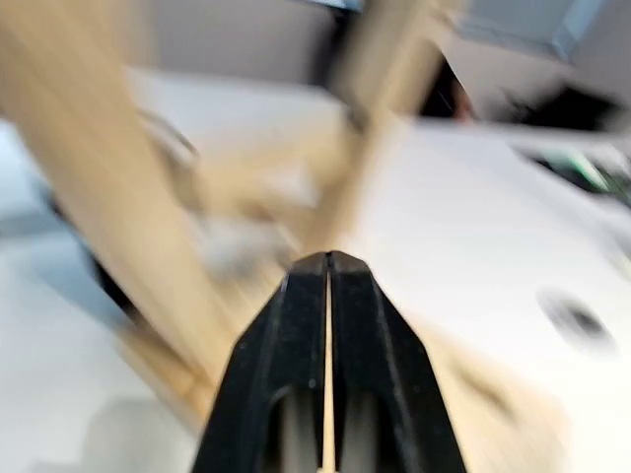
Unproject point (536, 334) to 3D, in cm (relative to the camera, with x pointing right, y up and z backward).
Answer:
(18.5, -7.0, -25.5)

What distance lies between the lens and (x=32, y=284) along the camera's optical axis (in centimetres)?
20.4

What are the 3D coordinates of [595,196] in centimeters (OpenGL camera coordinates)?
(50.9, 10.3, -55.0)

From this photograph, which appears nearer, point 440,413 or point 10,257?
point 440,413

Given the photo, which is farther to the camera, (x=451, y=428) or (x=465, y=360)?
(x=465, y=360)

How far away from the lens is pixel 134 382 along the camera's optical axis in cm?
17.1

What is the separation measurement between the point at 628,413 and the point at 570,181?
51.7 centimetres

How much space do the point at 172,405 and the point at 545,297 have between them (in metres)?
0.33

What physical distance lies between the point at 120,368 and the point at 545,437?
0.870 ft

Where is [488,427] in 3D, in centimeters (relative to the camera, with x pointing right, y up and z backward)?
(10.5, -10.9, -18.7)

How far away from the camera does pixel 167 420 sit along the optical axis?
0.525 feet

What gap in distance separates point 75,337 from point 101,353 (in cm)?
2.1

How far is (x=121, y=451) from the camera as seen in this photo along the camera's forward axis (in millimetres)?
146

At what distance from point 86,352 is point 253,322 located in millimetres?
173

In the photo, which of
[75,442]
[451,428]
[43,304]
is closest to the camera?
[451,428]

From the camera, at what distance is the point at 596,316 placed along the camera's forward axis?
0.944ft

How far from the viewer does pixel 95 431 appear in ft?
0.49

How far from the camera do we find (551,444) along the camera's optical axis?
0.606 ft

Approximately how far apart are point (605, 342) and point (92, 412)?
1.275 feet

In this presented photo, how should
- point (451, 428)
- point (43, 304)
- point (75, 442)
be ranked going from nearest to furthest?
point (451, 428), point (75, 442), point (43, 304)

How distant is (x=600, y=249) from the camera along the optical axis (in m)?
0.40

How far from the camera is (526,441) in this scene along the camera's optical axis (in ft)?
0.60

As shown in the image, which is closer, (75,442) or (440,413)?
(440,413)
